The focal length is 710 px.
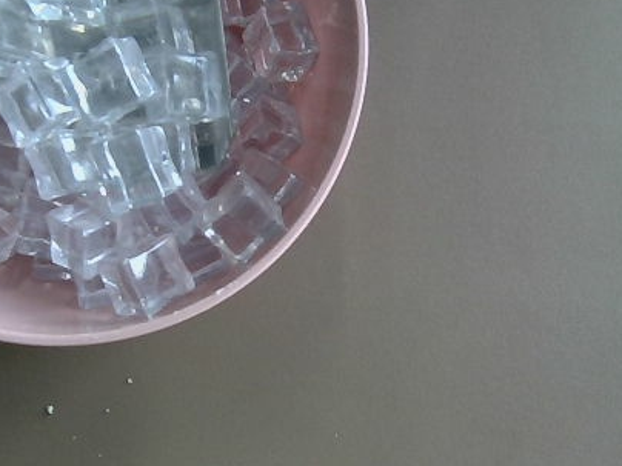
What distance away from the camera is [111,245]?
9.69 inches

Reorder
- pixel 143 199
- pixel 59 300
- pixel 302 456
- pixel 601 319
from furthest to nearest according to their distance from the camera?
pixel 601 319 > pixel 302 456 > pixel 59 300 > pixel 143 199

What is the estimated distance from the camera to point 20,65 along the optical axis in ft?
0.789

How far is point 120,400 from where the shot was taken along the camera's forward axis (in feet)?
1.028

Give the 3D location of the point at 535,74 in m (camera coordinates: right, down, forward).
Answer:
(0.106, -0.075, 0.350)

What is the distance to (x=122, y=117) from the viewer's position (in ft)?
0.789

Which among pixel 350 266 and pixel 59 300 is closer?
pixel 59 300

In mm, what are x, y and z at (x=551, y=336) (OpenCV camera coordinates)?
(112, 48, 335)

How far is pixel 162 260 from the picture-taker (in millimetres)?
247

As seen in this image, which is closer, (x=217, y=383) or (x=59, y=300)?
(x=59, y=300)

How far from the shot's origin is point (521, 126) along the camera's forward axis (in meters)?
0.346

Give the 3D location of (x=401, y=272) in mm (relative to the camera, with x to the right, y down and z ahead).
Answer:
(42, 19, 332)

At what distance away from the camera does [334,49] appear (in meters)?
0.268

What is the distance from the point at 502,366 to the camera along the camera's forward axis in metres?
0.332

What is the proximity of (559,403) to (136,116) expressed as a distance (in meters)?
0.229

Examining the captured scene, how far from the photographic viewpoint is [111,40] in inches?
9.28

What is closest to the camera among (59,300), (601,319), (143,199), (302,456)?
(143,199)

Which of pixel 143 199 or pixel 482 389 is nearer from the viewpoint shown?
pixel 143 199

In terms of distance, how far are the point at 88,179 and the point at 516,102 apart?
8.14 inches

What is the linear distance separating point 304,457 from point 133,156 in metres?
0.160

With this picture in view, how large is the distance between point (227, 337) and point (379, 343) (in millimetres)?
70

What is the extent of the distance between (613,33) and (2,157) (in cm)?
28.4

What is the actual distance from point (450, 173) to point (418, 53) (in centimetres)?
5.9
